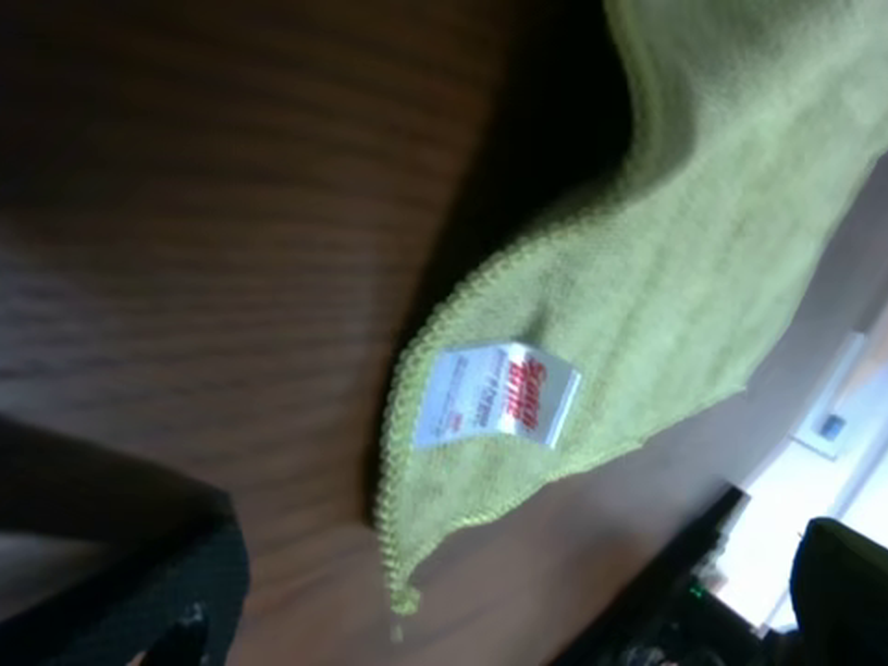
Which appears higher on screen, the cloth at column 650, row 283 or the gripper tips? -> The cloth at column 650, row 283.
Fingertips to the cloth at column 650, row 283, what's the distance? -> 97mm.
